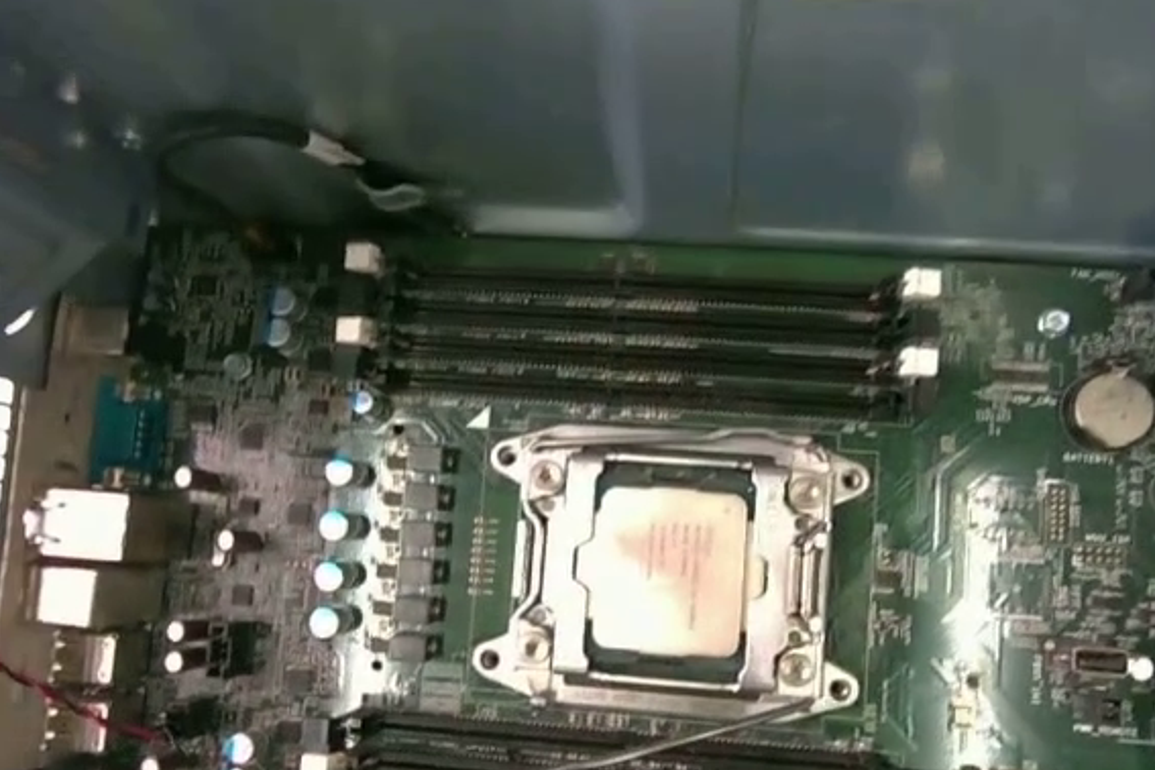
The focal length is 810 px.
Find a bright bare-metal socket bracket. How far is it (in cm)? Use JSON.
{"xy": [799, 479], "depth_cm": 21.4}
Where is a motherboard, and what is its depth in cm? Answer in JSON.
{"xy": [532, 508], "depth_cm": 22.0}
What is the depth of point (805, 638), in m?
0.210
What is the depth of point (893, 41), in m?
0.136
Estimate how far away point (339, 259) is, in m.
0.234
